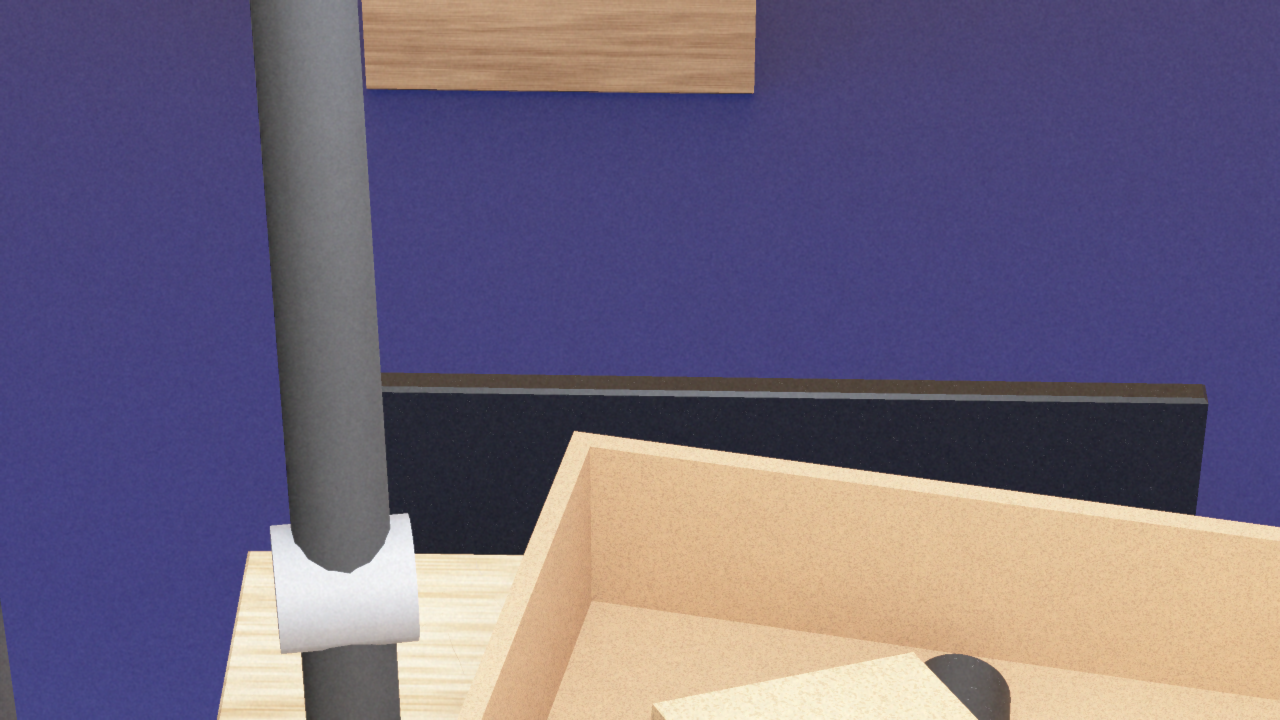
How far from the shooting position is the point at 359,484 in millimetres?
1782

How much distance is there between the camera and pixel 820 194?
400.2 cm

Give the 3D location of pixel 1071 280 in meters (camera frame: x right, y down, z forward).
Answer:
(0.476, -0.088, 3.860)

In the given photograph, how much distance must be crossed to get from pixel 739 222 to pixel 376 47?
1.691 feet

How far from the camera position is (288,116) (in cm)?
168.5

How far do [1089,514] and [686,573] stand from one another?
0.250 m

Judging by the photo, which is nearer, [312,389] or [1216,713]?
[312,389]

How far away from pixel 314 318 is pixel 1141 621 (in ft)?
1.877

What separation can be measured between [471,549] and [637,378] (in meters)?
0.255

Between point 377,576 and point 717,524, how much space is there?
0.320 m

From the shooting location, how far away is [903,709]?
1828mm

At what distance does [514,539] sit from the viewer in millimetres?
3445

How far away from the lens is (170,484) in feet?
11.686

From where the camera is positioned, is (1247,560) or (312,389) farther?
(1247,560)

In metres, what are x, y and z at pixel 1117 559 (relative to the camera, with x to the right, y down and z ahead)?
(0.275, 0.115, 2.015)

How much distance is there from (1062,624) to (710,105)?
2.163m

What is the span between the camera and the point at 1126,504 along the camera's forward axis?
340.0 centimetres

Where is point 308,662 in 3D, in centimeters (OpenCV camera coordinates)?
(-17.5, 15.9, 184.6)

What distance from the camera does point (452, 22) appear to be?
4.129 meters

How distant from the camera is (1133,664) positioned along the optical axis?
2.057 meters
